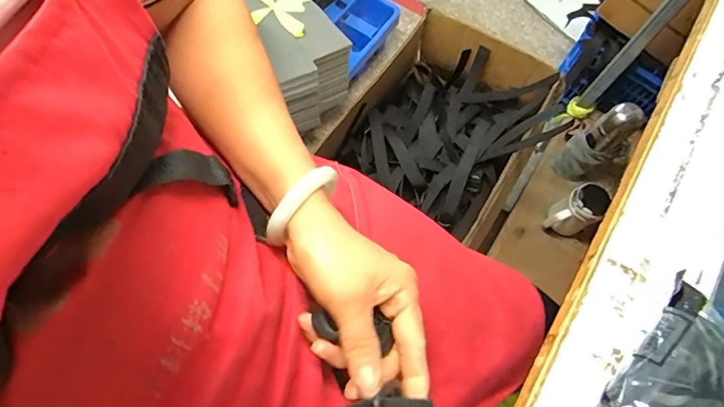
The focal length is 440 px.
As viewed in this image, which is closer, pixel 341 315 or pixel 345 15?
pixel 341 315

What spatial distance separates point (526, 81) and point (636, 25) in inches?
11.96

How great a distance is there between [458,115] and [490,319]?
0.59 metres

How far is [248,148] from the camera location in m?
0.32

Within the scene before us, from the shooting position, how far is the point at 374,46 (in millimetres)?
1289

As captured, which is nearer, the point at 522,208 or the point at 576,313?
the point at 576,313

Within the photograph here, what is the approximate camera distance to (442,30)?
924 mm

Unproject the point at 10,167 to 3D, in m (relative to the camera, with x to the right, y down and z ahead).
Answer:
(-0.113, -0.012, 0.142)

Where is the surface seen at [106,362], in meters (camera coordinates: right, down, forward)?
(-0.117, 0.073, 0.201)

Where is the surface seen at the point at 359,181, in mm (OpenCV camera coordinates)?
(-2, -22, 441)

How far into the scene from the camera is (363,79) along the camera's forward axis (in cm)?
134.0

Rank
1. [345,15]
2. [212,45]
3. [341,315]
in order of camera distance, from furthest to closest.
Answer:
1. [345,15]
2. [212,45]
3. [341,315]

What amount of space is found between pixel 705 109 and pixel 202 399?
0.49 meters

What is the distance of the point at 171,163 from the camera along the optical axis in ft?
0.79

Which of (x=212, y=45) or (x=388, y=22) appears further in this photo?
(x=388, y=22)

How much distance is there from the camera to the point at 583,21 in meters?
1.30

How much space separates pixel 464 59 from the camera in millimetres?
930

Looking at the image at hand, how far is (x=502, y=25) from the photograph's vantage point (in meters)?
1.44

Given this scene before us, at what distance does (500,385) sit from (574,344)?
113mm

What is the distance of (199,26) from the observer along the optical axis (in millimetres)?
320

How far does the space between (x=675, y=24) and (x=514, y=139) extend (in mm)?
438

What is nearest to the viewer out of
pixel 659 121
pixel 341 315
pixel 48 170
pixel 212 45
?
pixel 48 170

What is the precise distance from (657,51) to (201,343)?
1.08 m
